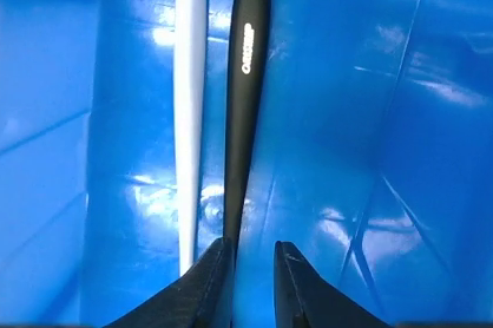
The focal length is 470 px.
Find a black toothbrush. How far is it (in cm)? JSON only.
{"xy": [251, 11], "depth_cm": 17.6}
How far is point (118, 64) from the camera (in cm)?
19.2
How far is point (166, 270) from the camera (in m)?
0.22
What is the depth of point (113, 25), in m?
0.19
